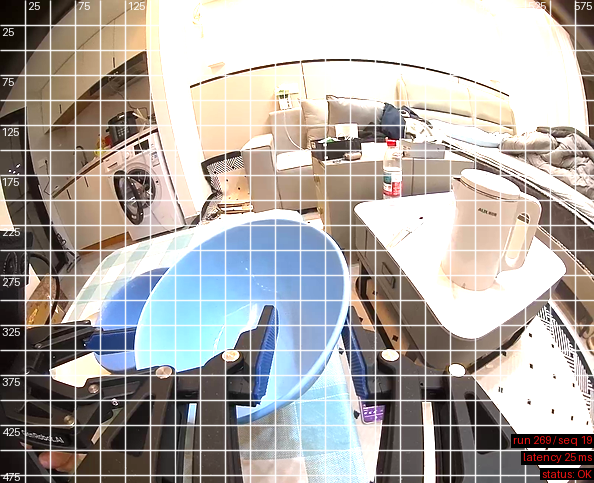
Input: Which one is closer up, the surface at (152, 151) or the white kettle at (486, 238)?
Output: white kettle at (486, 238)
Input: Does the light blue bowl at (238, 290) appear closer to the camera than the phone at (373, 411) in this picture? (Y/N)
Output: Y
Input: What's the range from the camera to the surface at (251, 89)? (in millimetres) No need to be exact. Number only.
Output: 1567
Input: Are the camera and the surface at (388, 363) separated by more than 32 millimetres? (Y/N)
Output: Y
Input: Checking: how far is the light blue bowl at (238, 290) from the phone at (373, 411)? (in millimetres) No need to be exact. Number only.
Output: 573
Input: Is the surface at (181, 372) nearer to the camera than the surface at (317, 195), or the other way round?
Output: surface at (181, 372)
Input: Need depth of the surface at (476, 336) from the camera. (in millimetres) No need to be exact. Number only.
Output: 303
